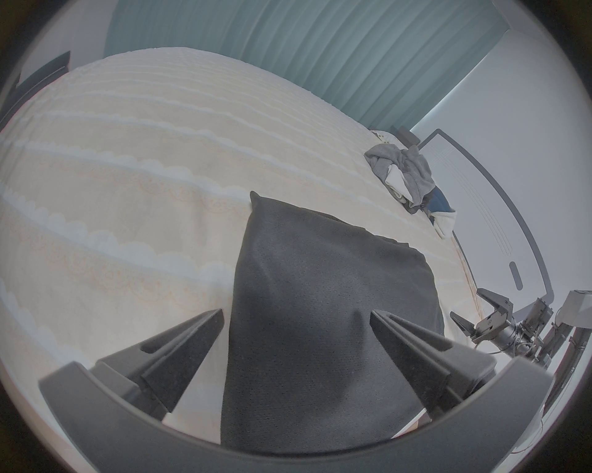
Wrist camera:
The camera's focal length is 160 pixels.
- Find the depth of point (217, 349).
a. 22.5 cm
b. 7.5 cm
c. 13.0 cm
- b
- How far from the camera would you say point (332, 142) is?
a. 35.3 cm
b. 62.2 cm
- a
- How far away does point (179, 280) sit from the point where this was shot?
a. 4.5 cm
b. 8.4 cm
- b
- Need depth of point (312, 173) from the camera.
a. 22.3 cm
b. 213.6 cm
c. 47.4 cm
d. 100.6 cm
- a
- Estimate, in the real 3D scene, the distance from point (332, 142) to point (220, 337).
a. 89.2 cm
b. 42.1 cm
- b
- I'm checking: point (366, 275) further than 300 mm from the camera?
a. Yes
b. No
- b
